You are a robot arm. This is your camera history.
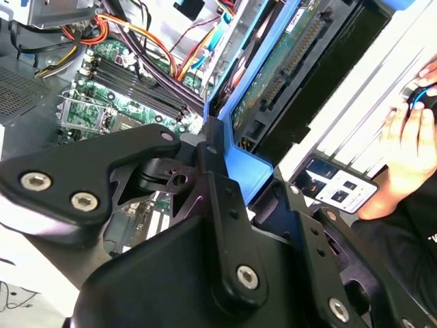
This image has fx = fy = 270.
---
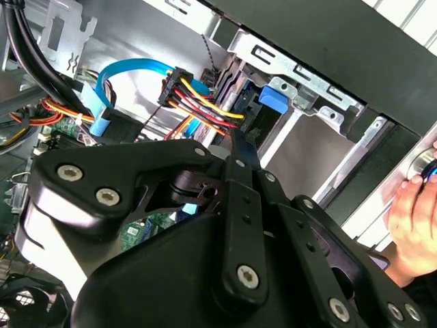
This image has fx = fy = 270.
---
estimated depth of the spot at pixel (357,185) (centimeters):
16.6
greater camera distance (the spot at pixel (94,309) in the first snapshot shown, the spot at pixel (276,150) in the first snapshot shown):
spot at pixel (276,150) in the first snapshot shown
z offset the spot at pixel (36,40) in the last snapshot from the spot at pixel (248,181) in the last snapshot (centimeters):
15.6
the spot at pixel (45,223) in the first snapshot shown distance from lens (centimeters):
6.1
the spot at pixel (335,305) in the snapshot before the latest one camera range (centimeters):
6.9
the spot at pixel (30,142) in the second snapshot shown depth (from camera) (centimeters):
31.9
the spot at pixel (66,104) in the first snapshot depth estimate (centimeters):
37.3
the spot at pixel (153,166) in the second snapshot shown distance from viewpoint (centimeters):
9.2
